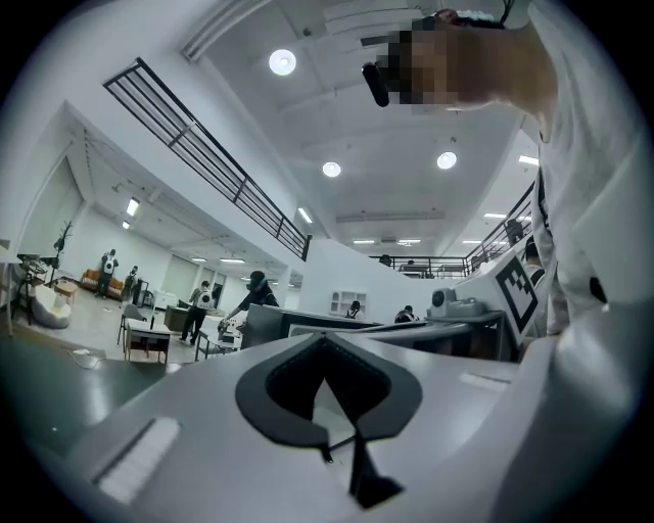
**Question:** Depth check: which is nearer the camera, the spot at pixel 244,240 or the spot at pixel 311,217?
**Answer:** The spot at pixel 244,240

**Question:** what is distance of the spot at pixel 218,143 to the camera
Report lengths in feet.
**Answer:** 7.3ft

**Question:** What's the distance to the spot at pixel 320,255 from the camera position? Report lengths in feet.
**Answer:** 17.2ft

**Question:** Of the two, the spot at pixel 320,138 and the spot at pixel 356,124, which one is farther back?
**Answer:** The spot at pixel 320,138

